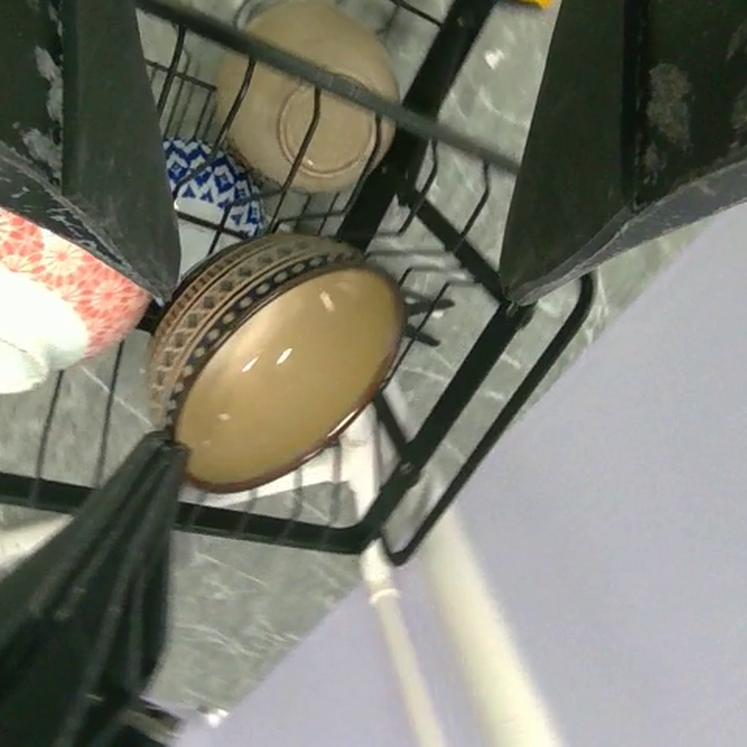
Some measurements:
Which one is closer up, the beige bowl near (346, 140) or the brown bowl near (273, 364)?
the brown bowl
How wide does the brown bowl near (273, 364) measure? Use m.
approx. 0.101 metres
